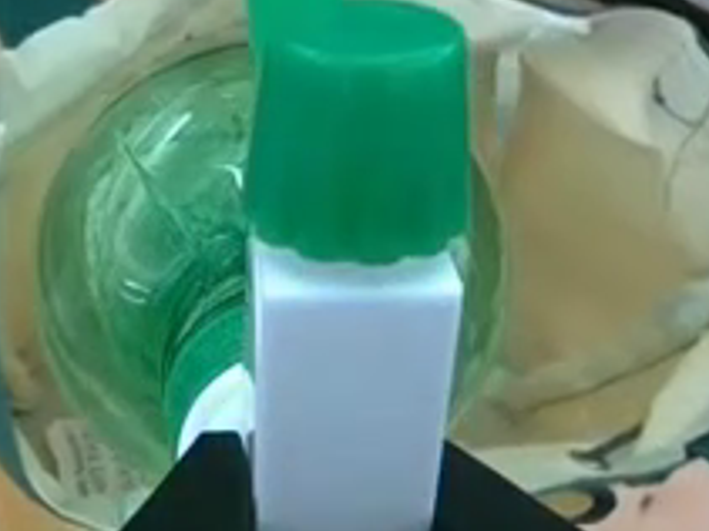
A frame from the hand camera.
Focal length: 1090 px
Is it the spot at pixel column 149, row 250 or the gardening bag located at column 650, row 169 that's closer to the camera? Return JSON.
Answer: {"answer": "spot at pixel column 149, row 250"}
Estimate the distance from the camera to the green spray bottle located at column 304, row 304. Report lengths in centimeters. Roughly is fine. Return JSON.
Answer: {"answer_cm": 7}
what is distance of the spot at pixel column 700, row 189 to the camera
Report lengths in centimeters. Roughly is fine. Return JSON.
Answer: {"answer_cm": 26}
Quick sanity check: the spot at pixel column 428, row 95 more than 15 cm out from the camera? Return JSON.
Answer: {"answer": false}
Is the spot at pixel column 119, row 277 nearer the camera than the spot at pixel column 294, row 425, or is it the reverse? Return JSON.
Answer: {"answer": "spot at pixel column 294, row 425"}
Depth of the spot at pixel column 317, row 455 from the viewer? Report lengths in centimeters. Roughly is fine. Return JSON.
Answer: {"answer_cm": 8}
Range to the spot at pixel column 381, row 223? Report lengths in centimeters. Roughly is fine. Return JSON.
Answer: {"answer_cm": 7}
